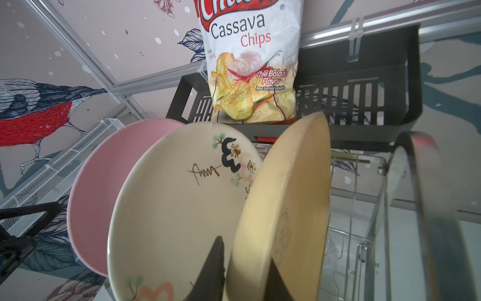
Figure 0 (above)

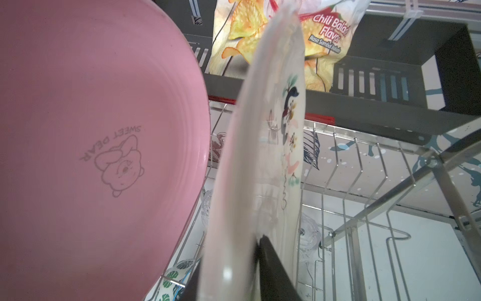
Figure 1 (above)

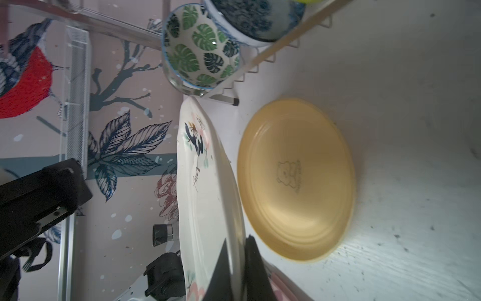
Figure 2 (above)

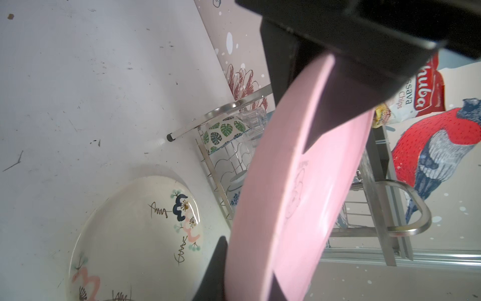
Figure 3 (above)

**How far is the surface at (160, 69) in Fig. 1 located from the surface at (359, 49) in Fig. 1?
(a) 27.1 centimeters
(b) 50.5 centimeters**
a

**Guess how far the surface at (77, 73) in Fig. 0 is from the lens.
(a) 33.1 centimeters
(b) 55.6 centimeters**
b

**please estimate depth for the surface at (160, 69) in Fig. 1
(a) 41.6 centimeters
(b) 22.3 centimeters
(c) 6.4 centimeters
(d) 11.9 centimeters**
d

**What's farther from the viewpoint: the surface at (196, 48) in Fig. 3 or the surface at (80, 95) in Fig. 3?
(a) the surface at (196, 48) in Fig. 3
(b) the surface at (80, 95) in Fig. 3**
a

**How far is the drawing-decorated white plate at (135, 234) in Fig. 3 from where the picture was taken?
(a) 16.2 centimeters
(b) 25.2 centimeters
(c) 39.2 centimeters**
b

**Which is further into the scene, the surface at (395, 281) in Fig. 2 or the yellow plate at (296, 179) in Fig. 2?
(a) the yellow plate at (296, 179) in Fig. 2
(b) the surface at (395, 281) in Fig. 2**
a

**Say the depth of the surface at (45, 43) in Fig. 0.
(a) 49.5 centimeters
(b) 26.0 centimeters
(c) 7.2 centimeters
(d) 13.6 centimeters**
a

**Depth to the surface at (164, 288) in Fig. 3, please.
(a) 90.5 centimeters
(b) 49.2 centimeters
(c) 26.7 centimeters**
c

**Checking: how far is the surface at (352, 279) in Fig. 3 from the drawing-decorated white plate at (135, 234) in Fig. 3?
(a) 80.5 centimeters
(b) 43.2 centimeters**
a

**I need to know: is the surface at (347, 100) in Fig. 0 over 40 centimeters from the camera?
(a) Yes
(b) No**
b

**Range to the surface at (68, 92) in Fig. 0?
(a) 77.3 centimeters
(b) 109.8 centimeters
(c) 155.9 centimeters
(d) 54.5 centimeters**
d

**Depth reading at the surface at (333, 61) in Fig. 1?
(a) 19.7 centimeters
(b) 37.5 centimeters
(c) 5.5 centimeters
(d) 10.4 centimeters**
a

